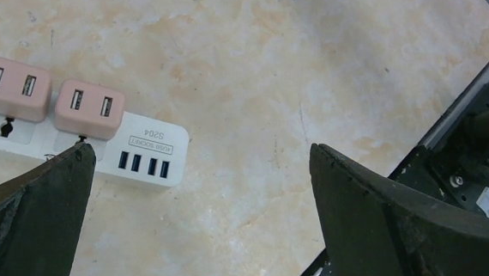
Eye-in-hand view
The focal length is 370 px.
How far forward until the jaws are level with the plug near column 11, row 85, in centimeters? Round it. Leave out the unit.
6
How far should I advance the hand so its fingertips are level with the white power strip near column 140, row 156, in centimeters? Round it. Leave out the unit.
6
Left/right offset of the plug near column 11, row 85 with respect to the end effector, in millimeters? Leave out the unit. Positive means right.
-108
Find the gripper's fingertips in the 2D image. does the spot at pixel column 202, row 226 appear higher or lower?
lower
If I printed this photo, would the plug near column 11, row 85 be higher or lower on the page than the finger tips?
higher
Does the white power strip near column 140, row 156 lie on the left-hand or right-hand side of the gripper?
left
